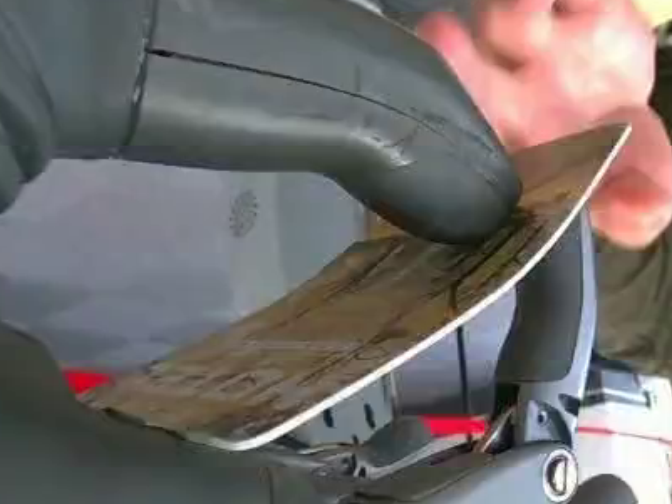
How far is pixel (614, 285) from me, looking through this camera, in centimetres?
Approx. 64.6 cm

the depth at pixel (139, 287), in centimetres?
Approx. 304.8 cm

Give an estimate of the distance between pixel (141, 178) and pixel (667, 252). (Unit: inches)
Approx. 73.1 in

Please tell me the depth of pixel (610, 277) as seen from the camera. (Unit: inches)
Approx. 25.3 in

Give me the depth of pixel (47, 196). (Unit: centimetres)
Approx. 234.4 cm

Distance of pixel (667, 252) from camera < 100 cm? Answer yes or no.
Yes

